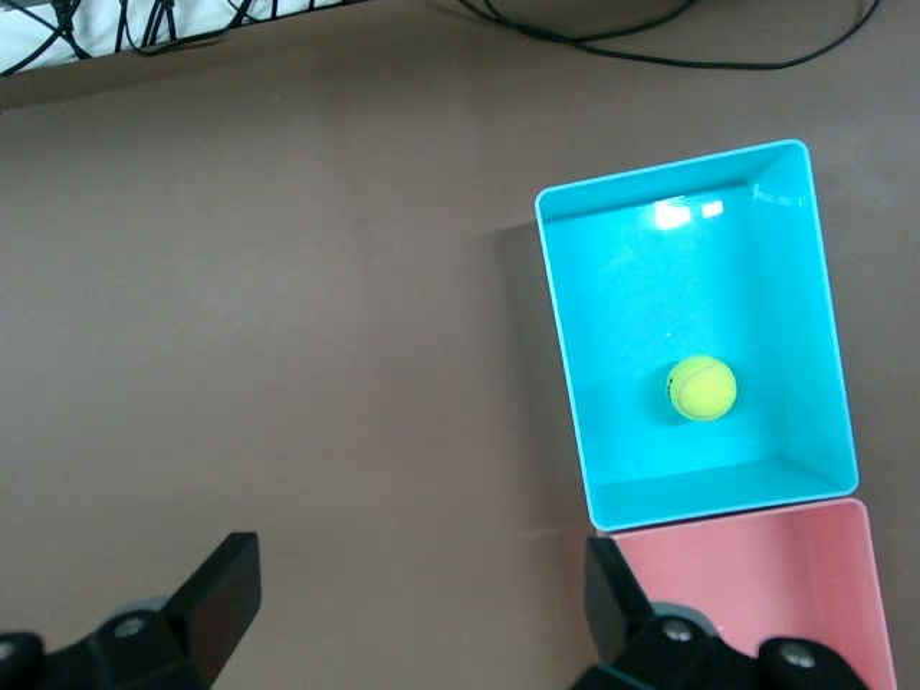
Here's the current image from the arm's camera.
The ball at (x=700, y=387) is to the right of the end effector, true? Yes
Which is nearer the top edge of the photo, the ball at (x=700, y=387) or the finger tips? The ball at (x=700, y=387) is nearer the top of the photo than the finger tips.
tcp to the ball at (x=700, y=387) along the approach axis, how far Around 14.7 inches forward.
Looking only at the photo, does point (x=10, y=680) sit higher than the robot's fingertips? No.
